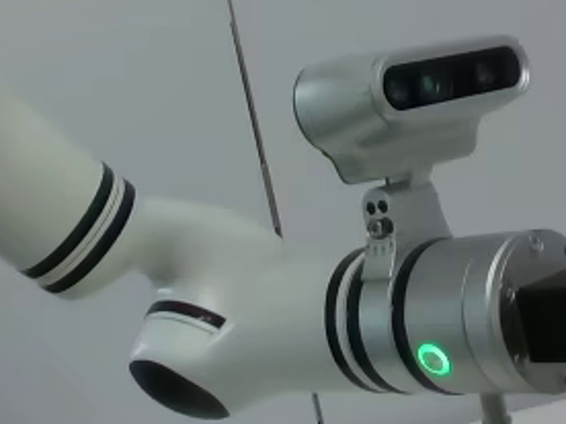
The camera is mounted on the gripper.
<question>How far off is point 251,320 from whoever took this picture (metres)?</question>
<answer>0.553m.</answer>
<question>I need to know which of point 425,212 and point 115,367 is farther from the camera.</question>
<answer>Point 115,367.</answer>
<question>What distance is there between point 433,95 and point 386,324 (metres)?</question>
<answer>0.093m.</answer>
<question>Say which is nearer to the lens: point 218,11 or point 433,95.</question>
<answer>Point 433,95.</answer>
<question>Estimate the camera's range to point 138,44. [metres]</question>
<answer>0.850m.</answer>
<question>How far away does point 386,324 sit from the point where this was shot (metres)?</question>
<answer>0.497m.</answer>
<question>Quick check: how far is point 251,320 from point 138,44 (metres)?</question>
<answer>0.350m.</answer>
